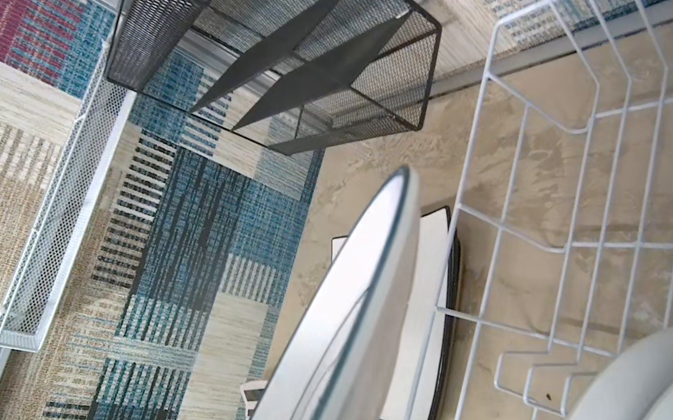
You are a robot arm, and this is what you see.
Guess how far pixel (488, 200) is from the lens. Report lengths in metres. Answer in JSON.
Answer:
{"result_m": 0.462}
Guess how far pixel (161, 305) is from the lens. Report lengths in metres. Answer in JSON.
Answer:
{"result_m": 0.718}
Guess how far pixel (269, 84) is from the lens. Report lengths in metres. Answer in JSON.
Answer:
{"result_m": 0.789}
